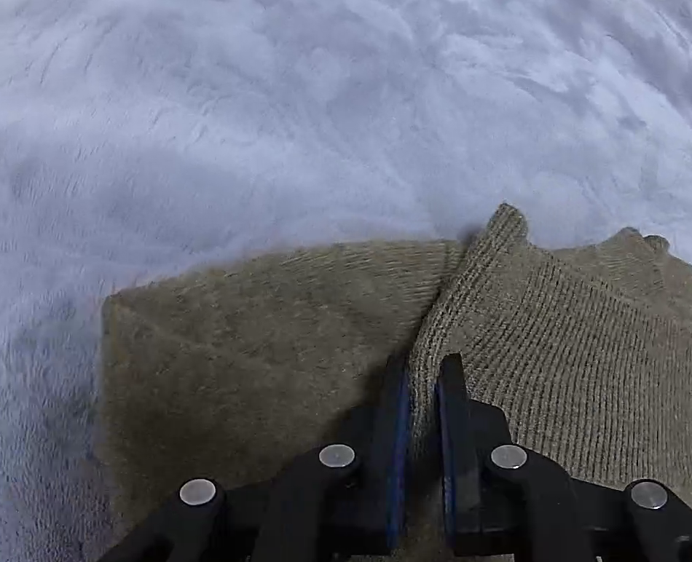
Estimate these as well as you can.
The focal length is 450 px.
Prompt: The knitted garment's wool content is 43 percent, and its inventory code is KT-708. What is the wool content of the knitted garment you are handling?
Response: The knitted garment's wool content is 43 percent.

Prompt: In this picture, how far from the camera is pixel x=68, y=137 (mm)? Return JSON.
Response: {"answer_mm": 104}

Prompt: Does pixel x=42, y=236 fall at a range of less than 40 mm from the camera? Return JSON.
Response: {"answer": false}

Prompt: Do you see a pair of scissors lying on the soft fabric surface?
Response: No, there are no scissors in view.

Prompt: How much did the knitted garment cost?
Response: I can't tell what the garment cost from this photo.

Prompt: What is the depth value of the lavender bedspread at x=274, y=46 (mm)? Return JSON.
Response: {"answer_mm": 131}

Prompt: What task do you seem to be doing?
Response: I seem to be folding or arranging a knitted garment, with part of it between my gripper fingers.

